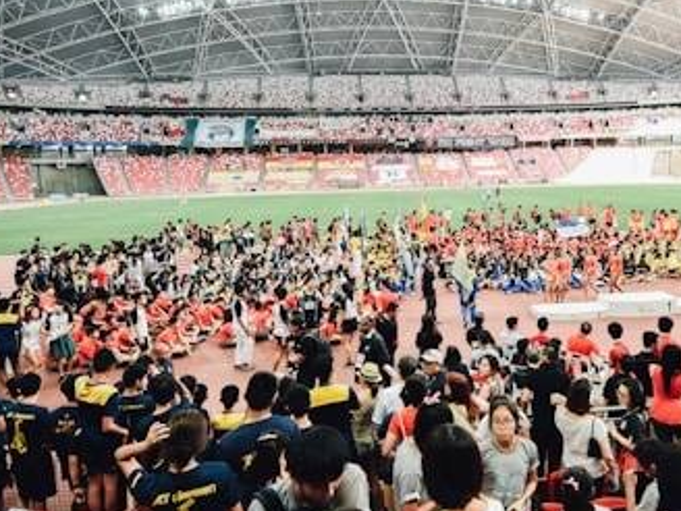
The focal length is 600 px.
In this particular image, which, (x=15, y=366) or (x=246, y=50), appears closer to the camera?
(x=15, y=366)

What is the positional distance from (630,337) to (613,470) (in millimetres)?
8997

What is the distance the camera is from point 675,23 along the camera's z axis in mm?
45903

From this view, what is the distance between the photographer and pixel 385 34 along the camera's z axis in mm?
54971

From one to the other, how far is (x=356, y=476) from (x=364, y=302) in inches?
476

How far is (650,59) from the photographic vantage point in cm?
5394

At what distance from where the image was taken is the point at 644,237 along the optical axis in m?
19.7

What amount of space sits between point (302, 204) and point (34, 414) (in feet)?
134

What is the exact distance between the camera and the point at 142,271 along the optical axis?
20.2 meters

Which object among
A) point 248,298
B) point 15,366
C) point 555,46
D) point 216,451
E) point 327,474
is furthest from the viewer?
point 555,46

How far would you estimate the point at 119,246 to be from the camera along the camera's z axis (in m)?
21.4

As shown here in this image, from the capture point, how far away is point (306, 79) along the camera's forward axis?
63840mm

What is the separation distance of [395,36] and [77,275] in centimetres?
4458

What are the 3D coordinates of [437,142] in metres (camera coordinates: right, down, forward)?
(11.41, -13.14, 67.29)

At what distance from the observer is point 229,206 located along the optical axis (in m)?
47.1

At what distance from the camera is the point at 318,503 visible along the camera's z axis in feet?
8.90

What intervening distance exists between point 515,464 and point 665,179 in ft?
211

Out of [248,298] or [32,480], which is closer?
[32,480]

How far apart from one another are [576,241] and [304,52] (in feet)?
143

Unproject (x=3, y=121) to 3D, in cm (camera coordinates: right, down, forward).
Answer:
(-3015, -1255, 6006)

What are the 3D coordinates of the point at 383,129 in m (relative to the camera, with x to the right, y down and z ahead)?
(5.20, -14.42, 67.38)

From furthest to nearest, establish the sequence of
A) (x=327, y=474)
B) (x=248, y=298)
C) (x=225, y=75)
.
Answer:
(x=225, y=75)
(x=248, y=298)
(x=327, y=474)

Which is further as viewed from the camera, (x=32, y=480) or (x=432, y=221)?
(x=432, y=221)
